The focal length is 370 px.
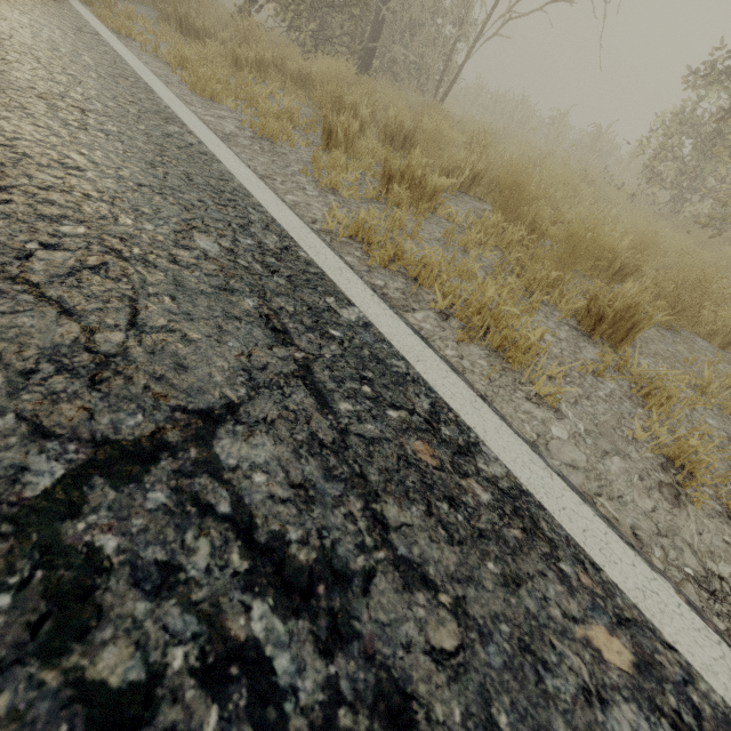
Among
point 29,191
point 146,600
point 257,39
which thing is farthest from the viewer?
point 257,39

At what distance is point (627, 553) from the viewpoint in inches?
37.0

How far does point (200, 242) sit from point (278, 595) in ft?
3.87

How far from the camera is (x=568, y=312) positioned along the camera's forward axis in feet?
7.82

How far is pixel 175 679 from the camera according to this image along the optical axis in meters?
0.47

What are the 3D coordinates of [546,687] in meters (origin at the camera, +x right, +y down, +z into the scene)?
(0.31, 0.55, 0.63)

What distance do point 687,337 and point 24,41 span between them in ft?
17.4

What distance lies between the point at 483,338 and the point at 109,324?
61.1 inches

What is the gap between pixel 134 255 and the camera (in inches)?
43.6

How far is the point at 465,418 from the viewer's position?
3.65 feet

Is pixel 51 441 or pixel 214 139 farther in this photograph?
pixel 214 139

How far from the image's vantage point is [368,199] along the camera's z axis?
3002 mm

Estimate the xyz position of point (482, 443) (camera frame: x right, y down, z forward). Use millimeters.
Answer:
(337, 225, 1053)

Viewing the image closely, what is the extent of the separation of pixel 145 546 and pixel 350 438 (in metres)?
0.45

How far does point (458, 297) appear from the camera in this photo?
84.4 inches

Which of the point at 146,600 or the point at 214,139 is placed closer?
the point at 146,600

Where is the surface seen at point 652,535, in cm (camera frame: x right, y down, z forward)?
(92, 54, 117)

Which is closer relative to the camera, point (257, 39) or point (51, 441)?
point (51, 441)

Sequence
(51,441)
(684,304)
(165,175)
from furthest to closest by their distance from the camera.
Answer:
1. (684,304)
2. (165,175)
3. (51,441)

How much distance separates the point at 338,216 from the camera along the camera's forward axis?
7.41ft

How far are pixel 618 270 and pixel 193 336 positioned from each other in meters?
3.78

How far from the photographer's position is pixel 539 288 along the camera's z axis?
8.18 feet

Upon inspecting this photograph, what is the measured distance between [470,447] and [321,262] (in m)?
0.99
